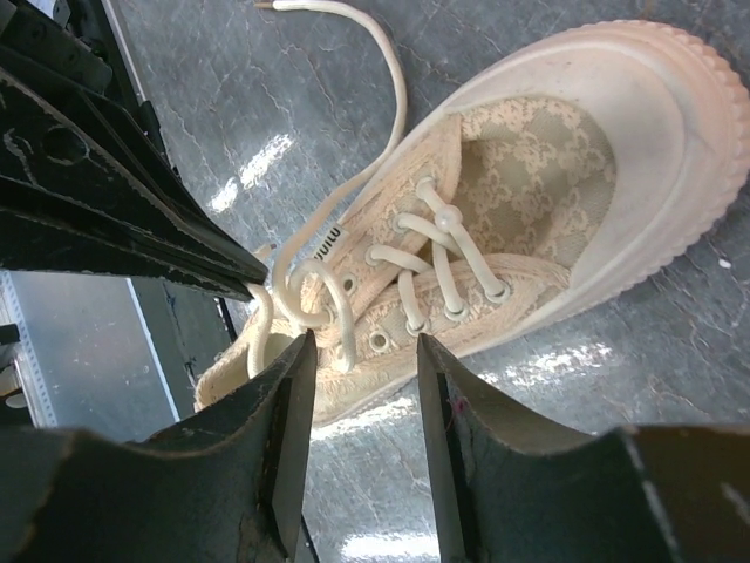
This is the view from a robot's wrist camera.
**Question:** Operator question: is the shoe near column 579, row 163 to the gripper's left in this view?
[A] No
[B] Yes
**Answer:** A

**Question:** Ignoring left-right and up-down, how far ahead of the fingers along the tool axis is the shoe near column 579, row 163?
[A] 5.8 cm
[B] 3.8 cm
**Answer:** B

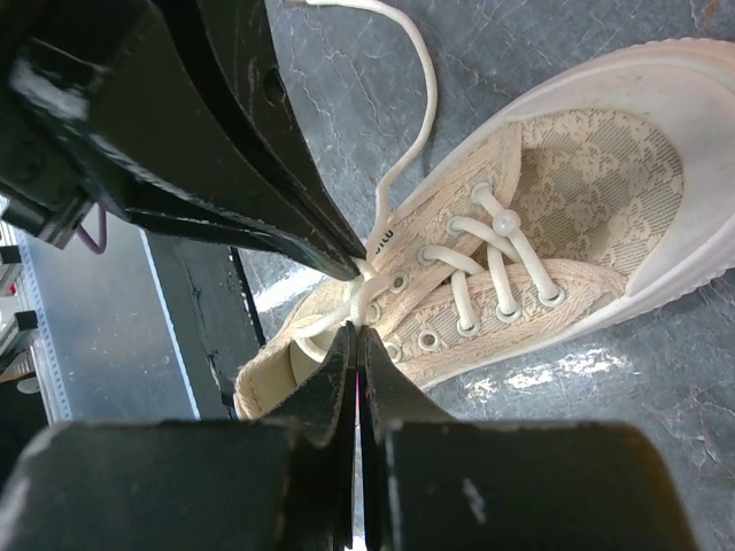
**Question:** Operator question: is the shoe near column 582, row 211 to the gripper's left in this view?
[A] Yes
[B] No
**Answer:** B

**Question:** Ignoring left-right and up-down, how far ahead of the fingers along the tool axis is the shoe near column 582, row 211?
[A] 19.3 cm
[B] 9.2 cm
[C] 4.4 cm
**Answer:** C

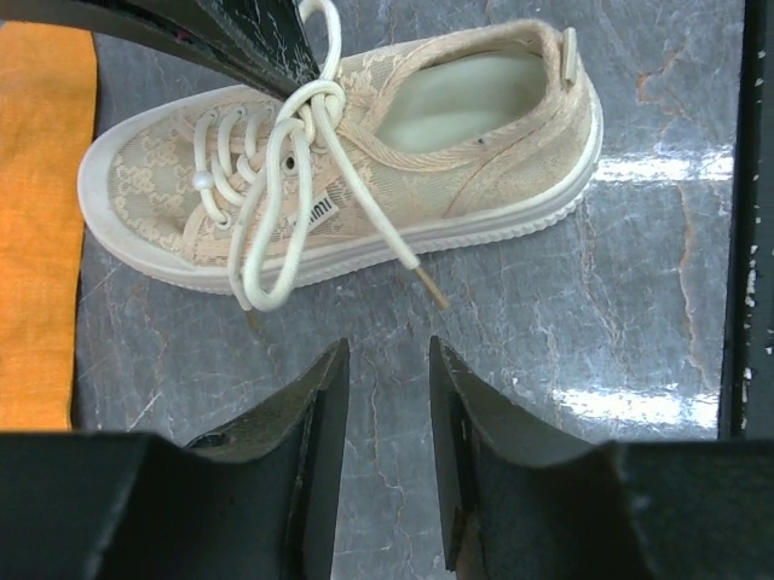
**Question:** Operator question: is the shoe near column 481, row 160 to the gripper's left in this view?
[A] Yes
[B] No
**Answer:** B

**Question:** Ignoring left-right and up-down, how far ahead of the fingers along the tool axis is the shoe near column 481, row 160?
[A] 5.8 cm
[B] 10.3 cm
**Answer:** A

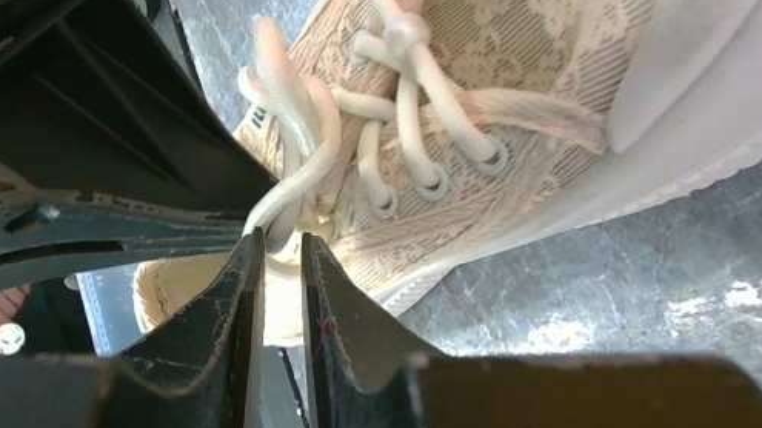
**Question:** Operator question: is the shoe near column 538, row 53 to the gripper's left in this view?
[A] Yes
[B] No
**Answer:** B

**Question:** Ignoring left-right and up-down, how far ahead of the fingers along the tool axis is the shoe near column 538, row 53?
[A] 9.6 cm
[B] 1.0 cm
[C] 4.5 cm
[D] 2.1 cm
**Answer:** D

